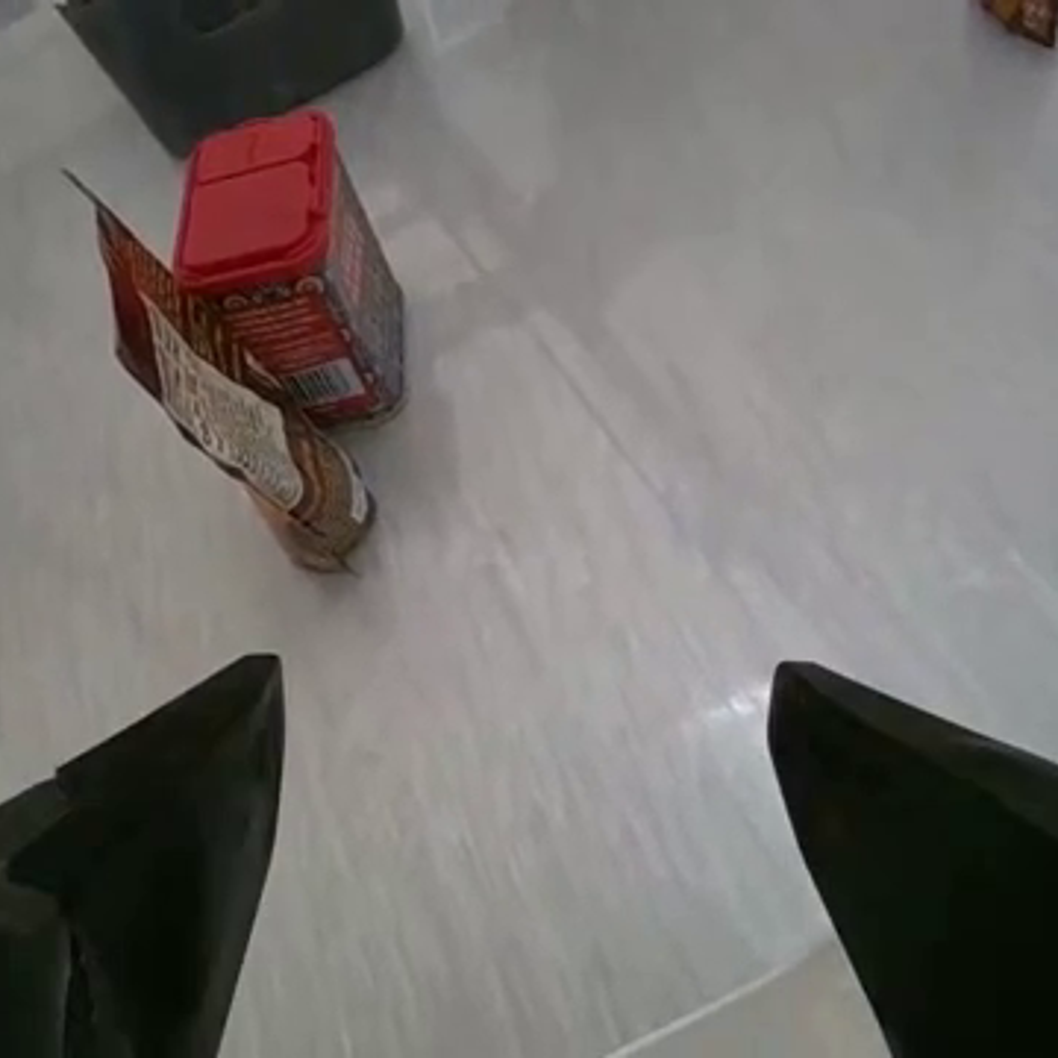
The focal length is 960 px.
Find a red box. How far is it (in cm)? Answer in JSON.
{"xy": [277, 248], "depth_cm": 26.4}
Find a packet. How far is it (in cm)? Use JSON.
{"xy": [227, 401], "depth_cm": 25.8}
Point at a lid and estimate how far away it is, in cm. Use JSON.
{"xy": [260, 180], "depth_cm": 27.9}
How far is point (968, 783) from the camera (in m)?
0.07
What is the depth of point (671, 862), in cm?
23.9
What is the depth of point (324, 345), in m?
0.29
